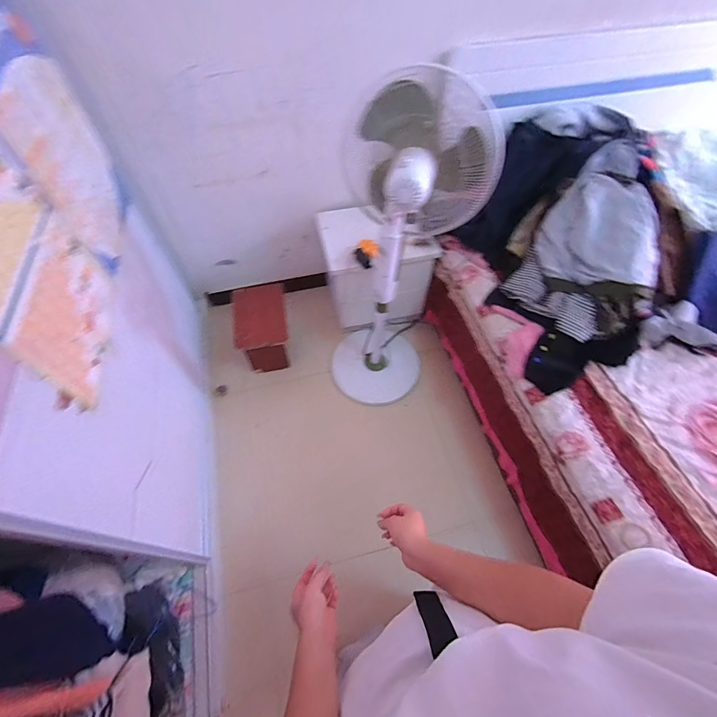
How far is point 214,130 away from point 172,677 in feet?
6.130

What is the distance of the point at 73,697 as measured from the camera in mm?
776

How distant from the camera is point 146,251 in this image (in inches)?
51.56

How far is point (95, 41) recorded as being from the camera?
1077mm

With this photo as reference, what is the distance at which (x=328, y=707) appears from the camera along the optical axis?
419mm

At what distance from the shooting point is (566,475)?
3.525 feet

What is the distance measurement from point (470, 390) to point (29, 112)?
1.607 metres

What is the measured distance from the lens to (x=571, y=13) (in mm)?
1456

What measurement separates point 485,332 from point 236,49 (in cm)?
132.6

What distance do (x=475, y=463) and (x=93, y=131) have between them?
176.3 cm

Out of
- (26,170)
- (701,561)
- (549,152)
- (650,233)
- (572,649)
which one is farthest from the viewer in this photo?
(549,152)

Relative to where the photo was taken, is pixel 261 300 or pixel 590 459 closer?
pixel 590 459

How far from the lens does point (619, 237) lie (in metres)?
1.189

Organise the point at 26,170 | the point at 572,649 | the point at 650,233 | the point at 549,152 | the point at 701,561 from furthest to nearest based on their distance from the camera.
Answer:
the point at 549,152 > the point at 650,233 > the point at 701,561 > the point at 26,170 > the point at 572,649

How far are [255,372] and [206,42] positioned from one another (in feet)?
4.072

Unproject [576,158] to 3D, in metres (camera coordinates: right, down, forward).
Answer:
(0.872, -0.797, 1.454)

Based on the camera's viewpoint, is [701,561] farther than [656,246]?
No

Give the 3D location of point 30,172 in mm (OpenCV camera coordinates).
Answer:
(-677, -383, 751)

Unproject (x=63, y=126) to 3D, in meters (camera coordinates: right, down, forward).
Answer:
(-0.738, -0.582, 0.911)

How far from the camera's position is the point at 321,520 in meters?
1.706

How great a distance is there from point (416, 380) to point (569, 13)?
63.79 inches

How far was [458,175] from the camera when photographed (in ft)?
3.312

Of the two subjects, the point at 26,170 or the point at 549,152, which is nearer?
the point at 26,170
